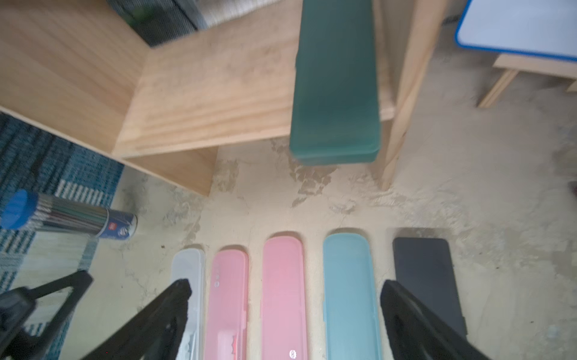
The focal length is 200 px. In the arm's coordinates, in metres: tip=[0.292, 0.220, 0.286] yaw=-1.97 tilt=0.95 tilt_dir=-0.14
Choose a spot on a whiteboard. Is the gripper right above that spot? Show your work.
Whiteboard: at (517, 26)
Spot straight below the gripper: (341, 286)
Offset right in the image ≈ 0.266 m
Offset up in the image ≈ 0.288 m
Image right, in the arm's axes = (cos(yaw), sin(yaw)) = (cos(-1.97), sin(-1.97)) = (-0.389, -0.921)
Image up, in the arm's axes = (-sin(yaw), cos(yaw)) = (0.921, -0.389)
Move = offset right × image right + offset up × image up = 0.266 × (-0.389, -0.921) + 0.288 × (0.921, -0.389) = (0.162, -0.357) m
New position = tip + move = (0.292, 0.220) + (0.162, -0.357) = (0.454, -0.137) m
Length of the move = √(0.162² + (-0.357)²) = 0.392 m
Lined up (within 0.02 m)? 0.392 ≥ 0.02, so no
